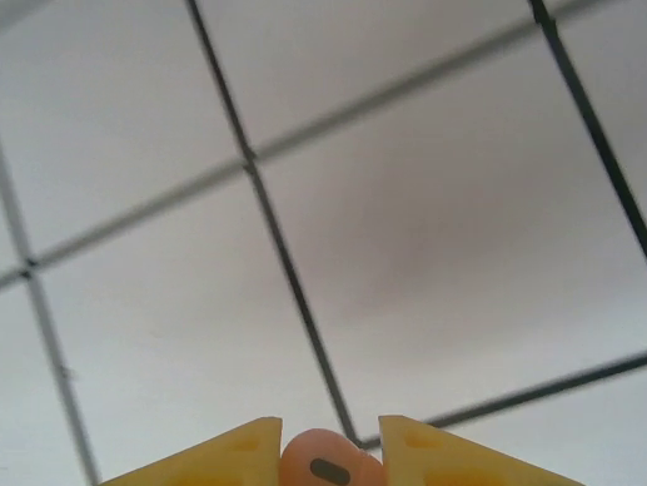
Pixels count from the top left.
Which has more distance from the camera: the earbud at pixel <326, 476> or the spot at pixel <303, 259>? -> The spot at pixel <303, 259>, I'd say.
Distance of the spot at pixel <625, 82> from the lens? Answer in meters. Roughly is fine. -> 0.14 meters.
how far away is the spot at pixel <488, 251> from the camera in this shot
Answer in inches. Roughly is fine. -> Looks like 6 inches.
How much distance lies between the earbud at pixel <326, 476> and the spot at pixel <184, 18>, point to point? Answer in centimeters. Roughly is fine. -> Estimated: 16 centimeters.
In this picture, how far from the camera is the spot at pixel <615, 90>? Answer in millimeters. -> 140 millimeters or so.
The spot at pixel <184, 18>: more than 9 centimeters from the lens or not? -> Yes
